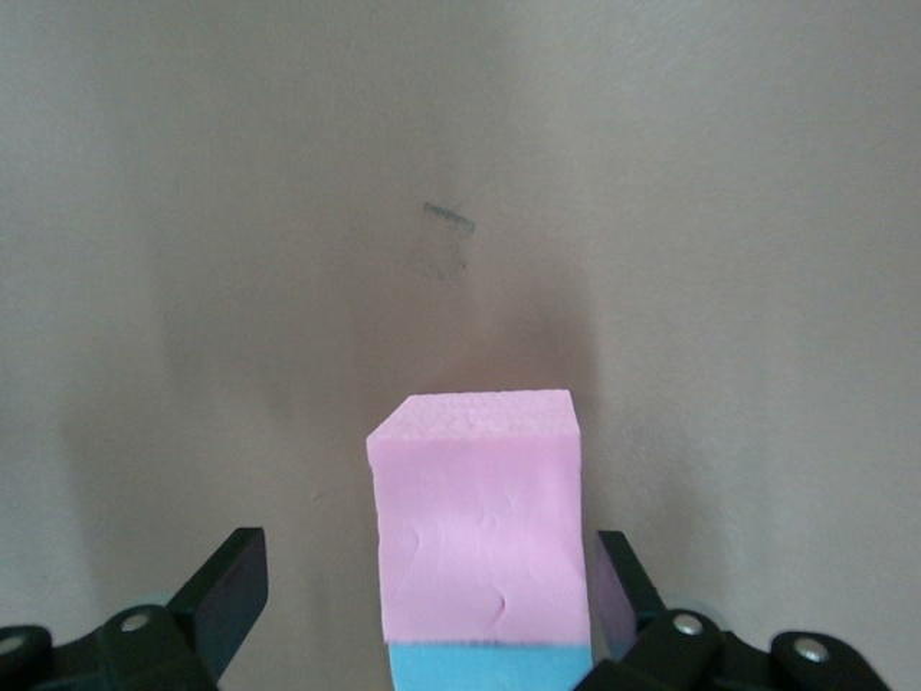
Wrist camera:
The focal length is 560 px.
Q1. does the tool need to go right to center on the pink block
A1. Yes

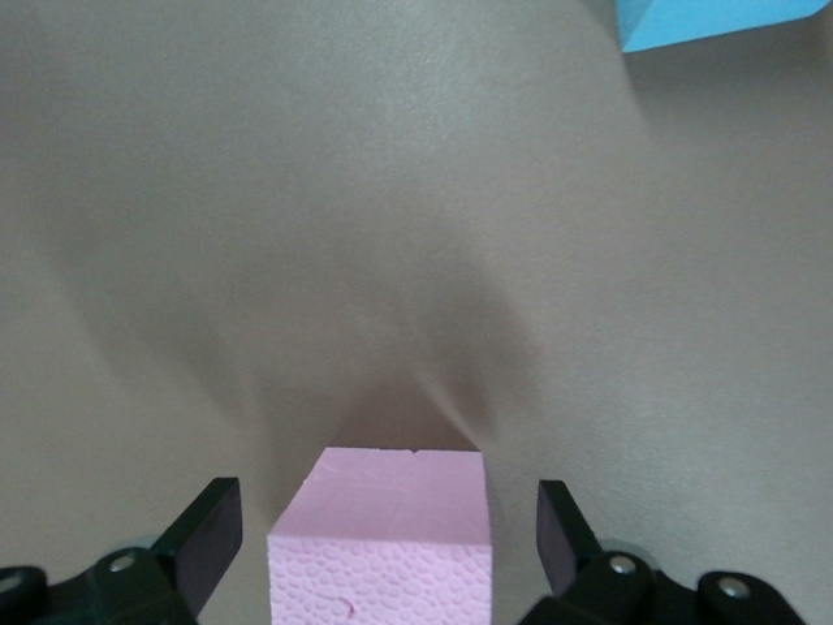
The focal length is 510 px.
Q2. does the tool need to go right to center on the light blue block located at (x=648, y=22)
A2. Yes

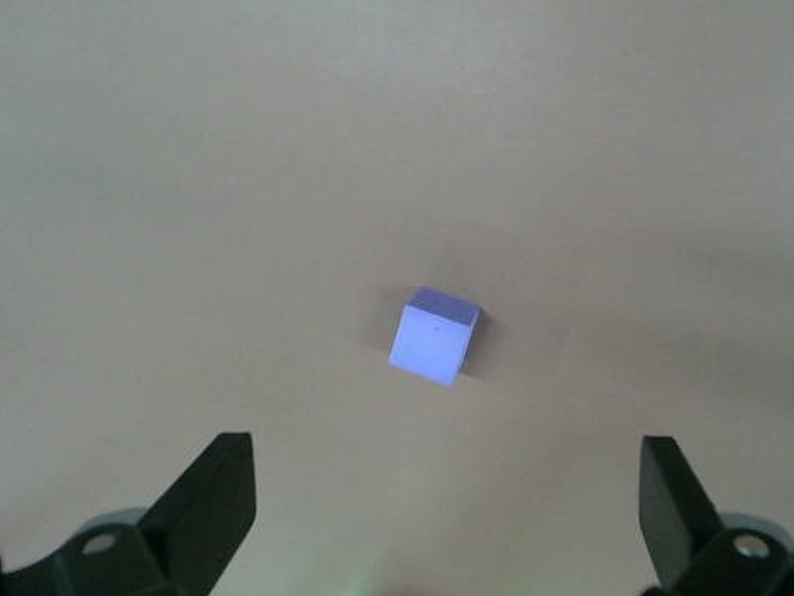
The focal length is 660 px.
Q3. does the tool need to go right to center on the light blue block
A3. No

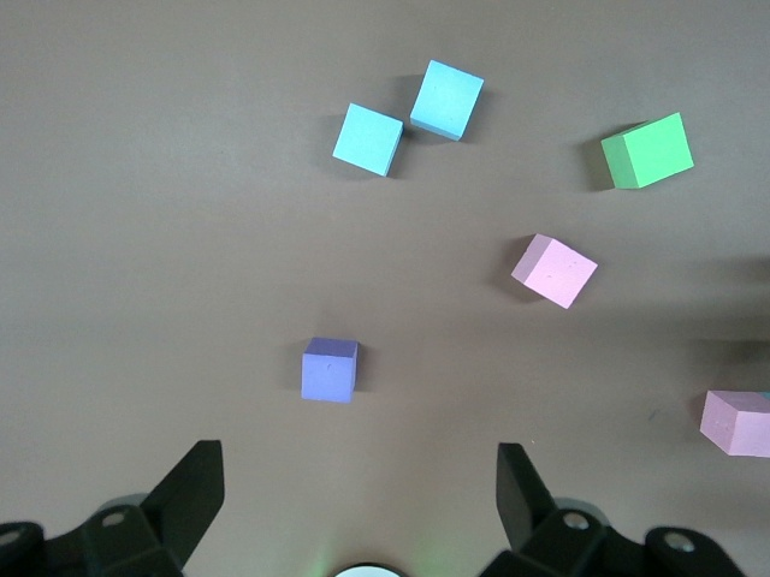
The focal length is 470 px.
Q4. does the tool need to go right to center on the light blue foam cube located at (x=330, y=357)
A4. No

